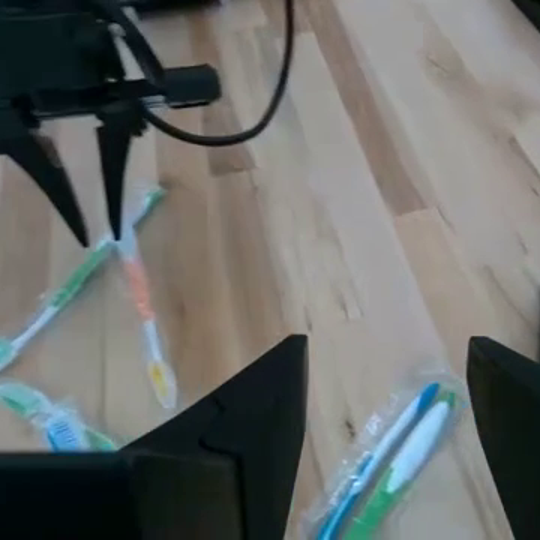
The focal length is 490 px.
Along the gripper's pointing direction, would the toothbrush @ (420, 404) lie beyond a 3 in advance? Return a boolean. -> True
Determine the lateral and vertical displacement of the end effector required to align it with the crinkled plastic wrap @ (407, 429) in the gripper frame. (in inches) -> Right 1.0 in / down 5.1 in.
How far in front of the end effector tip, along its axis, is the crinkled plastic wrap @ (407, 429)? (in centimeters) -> About 13.7 cm.
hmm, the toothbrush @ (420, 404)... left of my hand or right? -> Right.
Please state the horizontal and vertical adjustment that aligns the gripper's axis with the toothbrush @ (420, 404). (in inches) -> Right 1.4 in / down 4.7 in.
